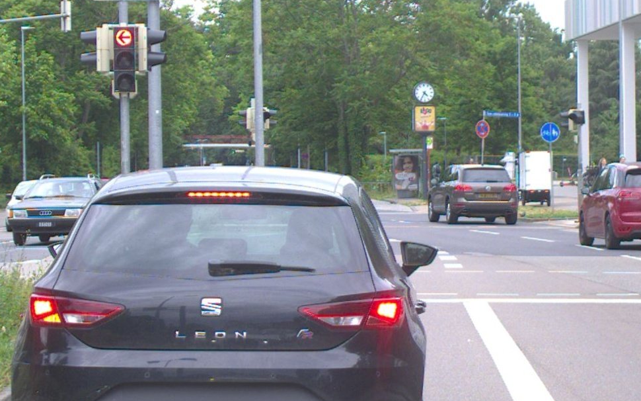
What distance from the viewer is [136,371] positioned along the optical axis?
871 centimetres

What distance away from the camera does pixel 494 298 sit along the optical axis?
23578 millimetres

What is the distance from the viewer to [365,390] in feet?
28.7

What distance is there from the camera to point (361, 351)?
860cm

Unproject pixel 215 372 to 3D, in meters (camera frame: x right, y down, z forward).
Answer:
(-0.40, 0.65, 8.63)

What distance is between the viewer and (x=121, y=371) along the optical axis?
8.76 metres

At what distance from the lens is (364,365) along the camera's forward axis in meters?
8.61

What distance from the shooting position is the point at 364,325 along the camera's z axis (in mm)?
8652

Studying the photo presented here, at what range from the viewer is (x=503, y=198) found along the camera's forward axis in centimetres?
6177

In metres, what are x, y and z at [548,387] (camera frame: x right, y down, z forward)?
(1.51, 1.22, 14.94)

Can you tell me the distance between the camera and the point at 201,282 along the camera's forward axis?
28.4 ft
